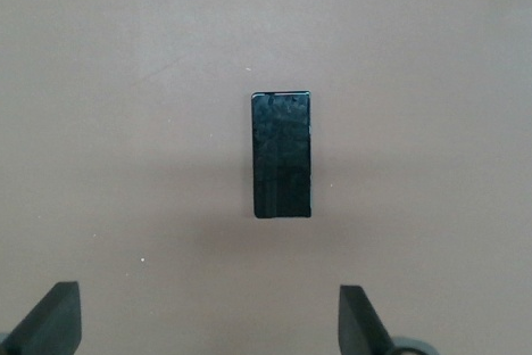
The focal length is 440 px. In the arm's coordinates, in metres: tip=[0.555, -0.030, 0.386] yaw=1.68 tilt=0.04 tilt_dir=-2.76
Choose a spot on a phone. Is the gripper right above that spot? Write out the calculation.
Phone: pixel (281, 113)
Going straight down, the gripper lands at: (234, 157)
Error right in the picture: about 0.058 m
Error up in the picture: about 0.055 m
Picture right, in the arm's axes = (cos(yaw), sin(yaw)) = (cos(1.68), sin(1.68)) = (-0.109, 0.994)
Picture up, in the arm's axes = (-sin(yaw), cos(yaw)) = (-0.994, -0.109)
Move = error right * picture right + error up * picture up = 0.058 * (-0.109, 0.994) + 0.055 * (-0.994, -0.109) = (-0.061, 0.052) m
Target = tip + move = (0.555, -0.030) + (-0.061, 0.052) = (0.494, 0.022) m
Length of the move = sqrt((-0.061)^2 + 0.052^2) = 0.080 m
Lined up (within 0.02 m)? 0.080 >= 0.02, so no
